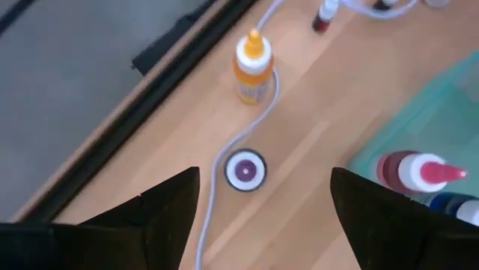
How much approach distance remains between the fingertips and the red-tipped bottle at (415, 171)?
5.5 cm
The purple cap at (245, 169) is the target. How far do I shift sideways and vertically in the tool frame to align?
Left: 0.7 cm and down: 2.4 cm
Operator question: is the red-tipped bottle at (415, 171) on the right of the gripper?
Yes
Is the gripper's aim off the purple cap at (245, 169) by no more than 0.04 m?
Yes
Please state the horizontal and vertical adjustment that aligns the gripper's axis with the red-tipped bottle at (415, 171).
Right: 11.3 cm and down: 2.5 cm
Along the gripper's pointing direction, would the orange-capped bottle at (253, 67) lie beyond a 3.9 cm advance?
Yes
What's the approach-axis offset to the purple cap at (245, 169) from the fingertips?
5.6 cm
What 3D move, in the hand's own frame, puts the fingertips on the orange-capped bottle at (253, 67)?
Left: 0.2 cm, up: 4.2 cm and forward: 9.5 cm
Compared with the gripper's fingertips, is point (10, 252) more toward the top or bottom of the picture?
Bottom
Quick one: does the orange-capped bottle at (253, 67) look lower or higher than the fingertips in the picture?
Higher
